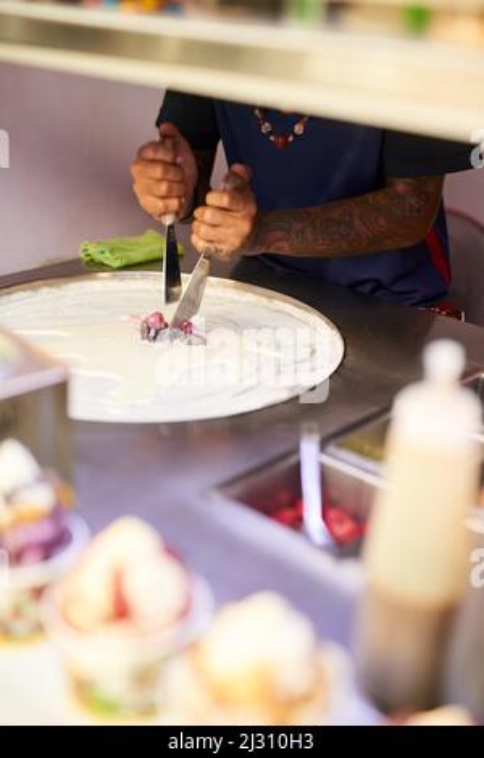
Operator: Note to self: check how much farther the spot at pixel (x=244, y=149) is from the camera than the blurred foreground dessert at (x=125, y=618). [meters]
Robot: around 1.10 m
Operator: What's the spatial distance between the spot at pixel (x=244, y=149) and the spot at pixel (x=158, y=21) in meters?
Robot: around 1.08 m
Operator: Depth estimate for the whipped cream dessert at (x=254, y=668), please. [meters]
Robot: around 1.17 m
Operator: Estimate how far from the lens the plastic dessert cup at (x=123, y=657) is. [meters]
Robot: around 1.21 m
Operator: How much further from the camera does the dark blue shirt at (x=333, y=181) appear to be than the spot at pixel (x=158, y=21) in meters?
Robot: around 1.01 m
